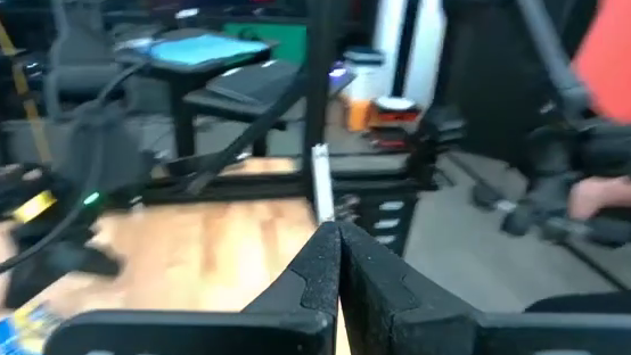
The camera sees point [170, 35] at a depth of 51.4 inches.
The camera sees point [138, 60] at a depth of 39.9 inches.
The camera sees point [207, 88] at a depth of 40.5 inches.
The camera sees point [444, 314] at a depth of 2.3 inches.
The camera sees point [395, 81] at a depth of 118.9 inches.
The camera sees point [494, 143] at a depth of 114.0 inches.
